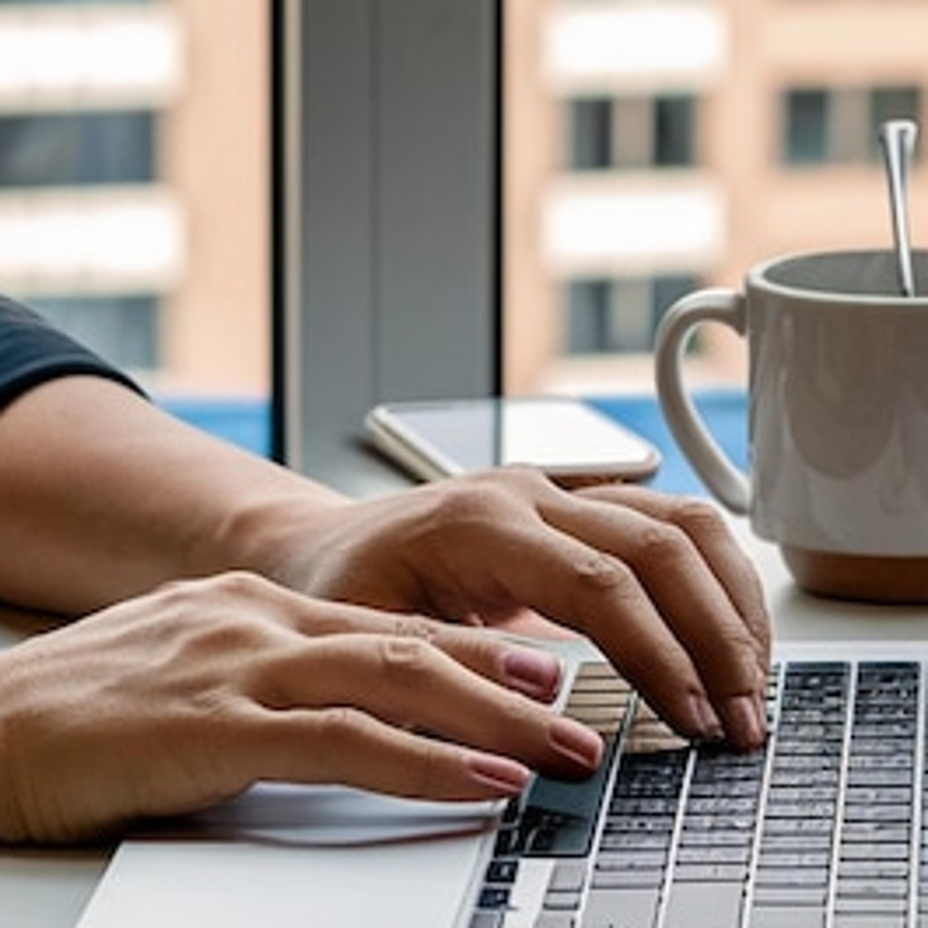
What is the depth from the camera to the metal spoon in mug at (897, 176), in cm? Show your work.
Opposite edges: (901, 118), (901, 293)
True span across the view: about 4.7 cm
Apparent span = 293 - 118 = 175 px
Focal length: about 5110 px
Depth = focal length * true span / apparent span = 5110 * 4.7 / 175 = 137.2 cm
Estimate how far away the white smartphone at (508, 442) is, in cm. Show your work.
Opposite edges: (365, 441), (648, 442)
True span across the view: about 8.5 cm
Apparent span = sqrt((648 - 365)^2 + (442 - 441)^2) = 283 px
Depth = focal length * true span / apparent span = 5110 * 8.5 / 283 = 153.5 cm
